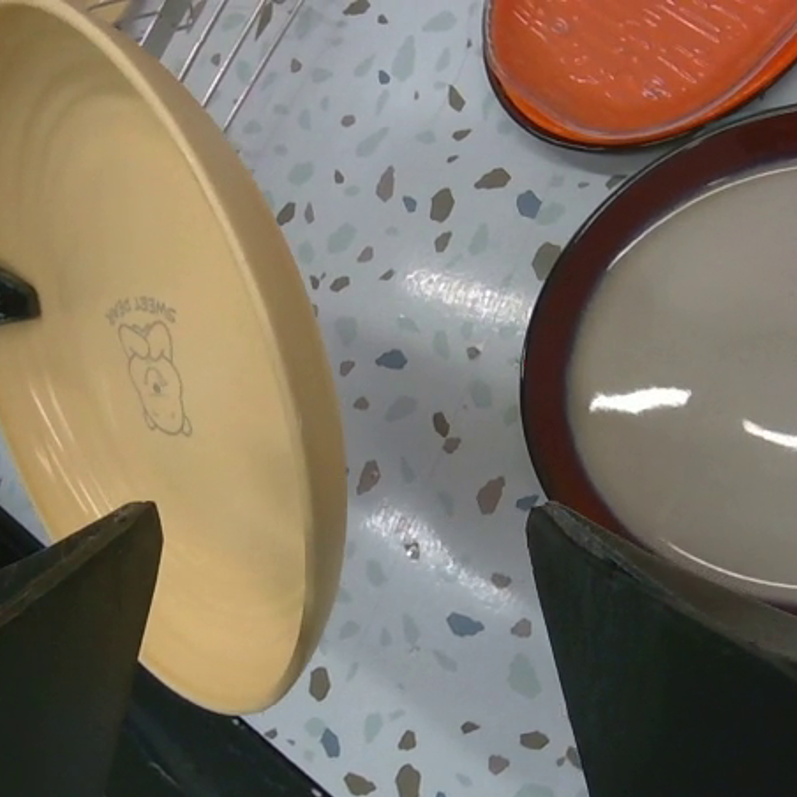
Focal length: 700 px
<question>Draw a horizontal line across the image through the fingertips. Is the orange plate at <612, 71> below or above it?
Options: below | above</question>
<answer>above</answer>
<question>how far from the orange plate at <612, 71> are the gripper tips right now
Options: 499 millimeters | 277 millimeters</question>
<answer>277 millimeters</answer>
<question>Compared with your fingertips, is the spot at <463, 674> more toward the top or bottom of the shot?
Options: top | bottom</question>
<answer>bottom</answer>
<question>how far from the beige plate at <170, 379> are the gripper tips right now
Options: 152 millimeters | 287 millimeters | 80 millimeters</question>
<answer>80 millimeters</answer>
